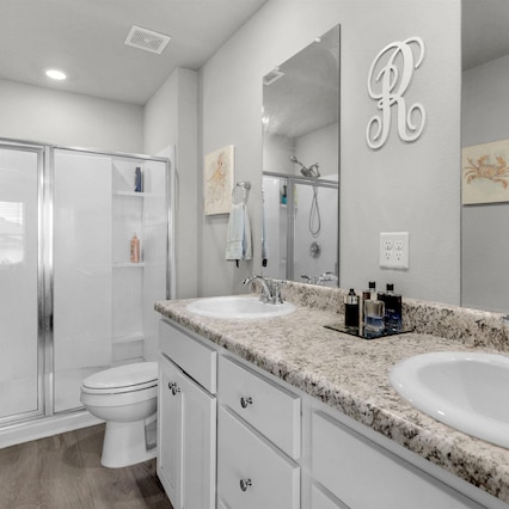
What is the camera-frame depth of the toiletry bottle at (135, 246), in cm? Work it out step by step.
Opposite edges: (135, 233), (135, 263)
Physical size across the view ≈ 22.5 cm
Apparent size = 263 - 233 = 30 px
Focal length ≈ 380 px
Depth = focal length * physical size / apparent size = 380 * 22.5 / 30 = 285.0 cm
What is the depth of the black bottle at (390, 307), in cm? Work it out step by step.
Opposite edges: (388, 283), (396, 331)
Physical size across the view ≈ 15.6 cm
Apparent size = sqrt((396 - 388)^2 + (331 - 283)^2) = 49 px
Depth = focal length * physical size / apparent size = 380 * 15.6 / 49 = 121.0 cm
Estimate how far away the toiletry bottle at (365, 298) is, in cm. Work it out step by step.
Opposite edges: (373, 281), (362, 337)
Physical size across the view ≈ 19.0 cm
Apparent size = sqrt((373 - 362)^2 + (337 - 281)^2) = 57 px
Depth = focal length * physical size / apparent size = 380 * 19.0 / 57 = 126.7 cm
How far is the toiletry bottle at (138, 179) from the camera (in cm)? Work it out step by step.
Opposite edges: (138, 166), (138, 192)
Physical size across the view ≈ 20.2 cm
Apparent size = 192 - 166 = 26 px
Depth = focal length * physical size / apparent size = 380 * 20.2 / 26 = 295.2 cm
